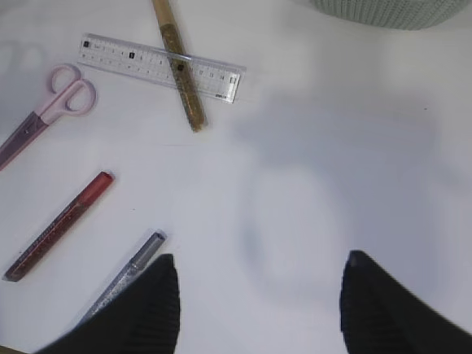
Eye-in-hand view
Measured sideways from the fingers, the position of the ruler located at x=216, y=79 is 3.0 cm to the left.
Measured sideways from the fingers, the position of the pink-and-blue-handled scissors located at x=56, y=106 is 17.9 cm to the left.
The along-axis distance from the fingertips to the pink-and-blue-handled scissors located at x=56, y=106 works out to 26.9 cm.
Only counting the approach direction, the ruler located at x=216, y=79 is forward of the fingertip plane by 24.7 cm.
